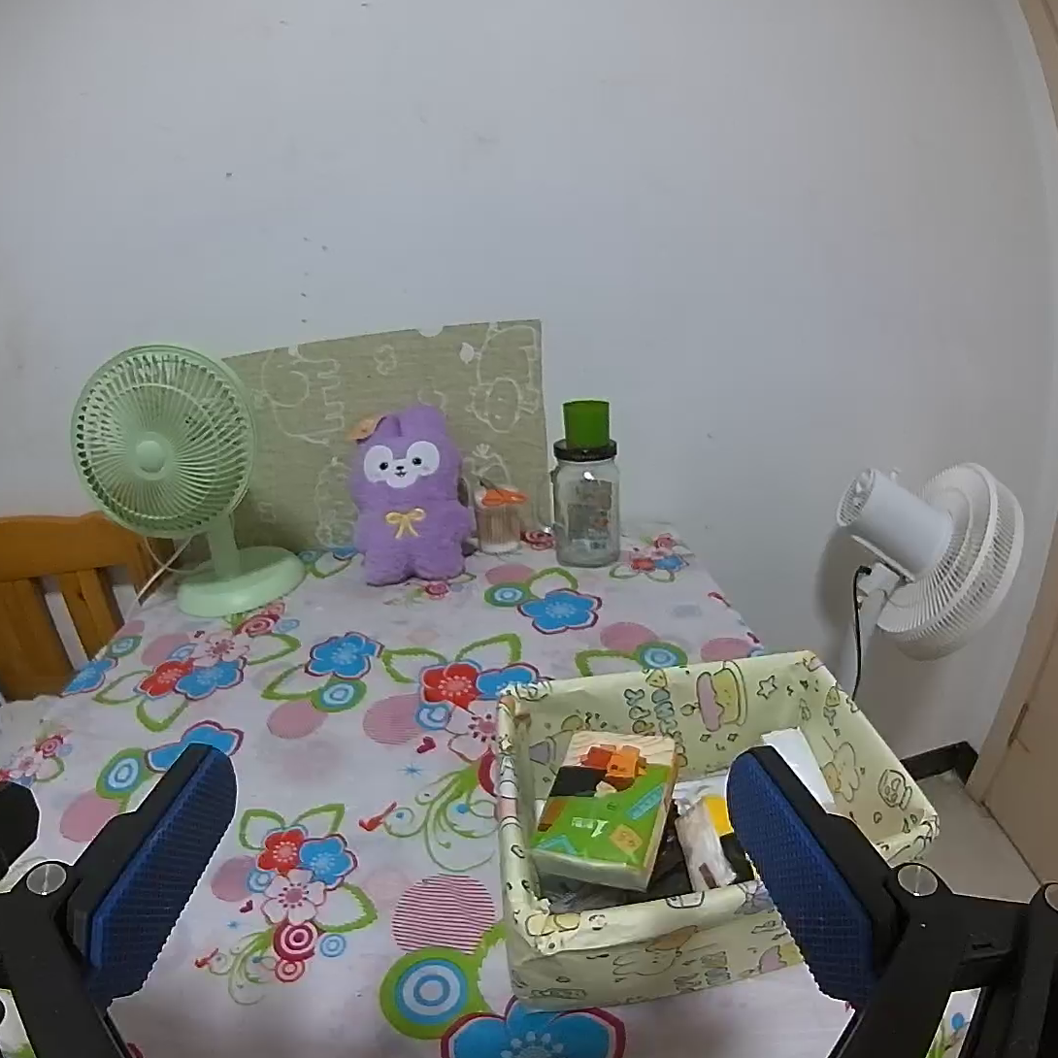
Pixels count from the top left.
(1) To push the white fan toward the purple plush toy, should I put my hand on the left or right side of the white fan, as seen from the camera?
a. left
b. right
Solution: b
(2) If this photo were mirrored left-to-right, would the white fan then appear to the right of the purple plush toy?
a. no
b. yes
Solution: a
